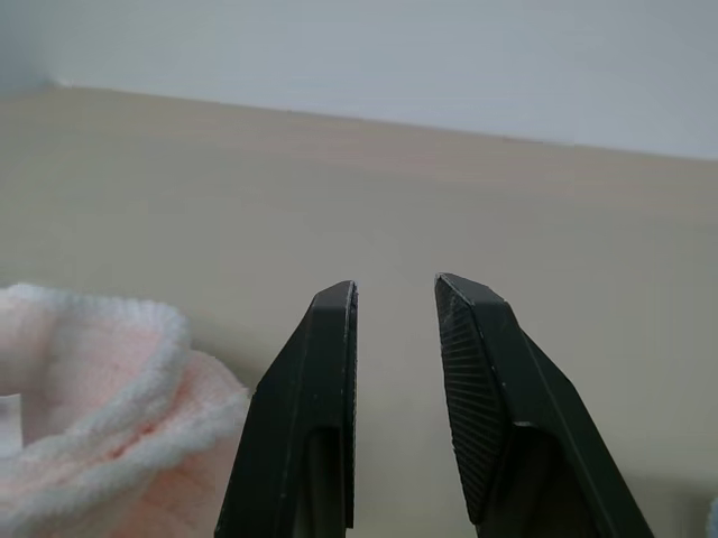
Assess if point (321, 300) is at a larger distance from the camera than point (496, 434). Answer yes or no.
yes
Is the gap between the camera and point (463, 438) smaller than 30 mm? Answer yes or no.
no
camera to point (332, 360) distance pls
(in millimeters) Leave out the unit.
69
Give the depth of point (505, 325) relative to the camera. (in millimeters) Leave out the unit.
72
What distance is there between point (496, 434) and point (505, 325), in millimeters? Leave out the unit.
18
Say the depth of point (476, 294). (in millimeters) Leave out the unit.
81
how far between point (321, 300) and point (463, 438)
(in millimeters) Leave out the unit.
35
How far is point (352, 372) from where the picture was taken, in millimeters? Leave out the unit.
69
